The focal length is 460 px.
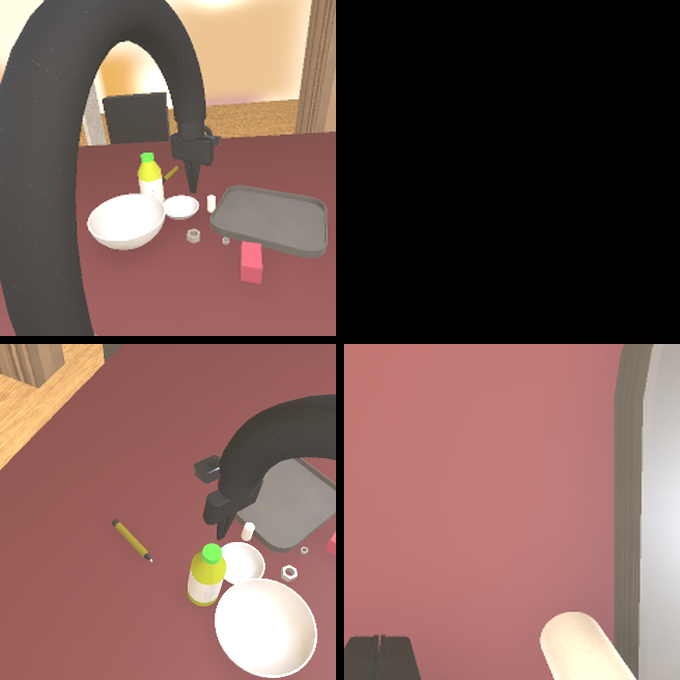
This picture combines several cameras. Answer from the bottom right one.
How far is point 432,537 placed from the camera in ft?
0.452

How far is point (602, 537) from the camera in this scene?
147 millimetres

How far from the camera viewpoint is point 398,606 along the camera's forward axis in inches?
5.61

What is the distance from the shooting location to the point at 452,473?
0.134m

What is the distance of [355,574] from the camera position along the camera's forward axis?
0.137 meters

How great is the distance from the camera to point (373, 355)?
4.74 inches

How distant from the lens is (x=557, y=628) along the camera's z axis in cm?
14.6

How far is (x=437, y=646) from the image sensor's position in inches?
5.85

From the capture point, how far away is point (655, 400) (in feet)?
0.442
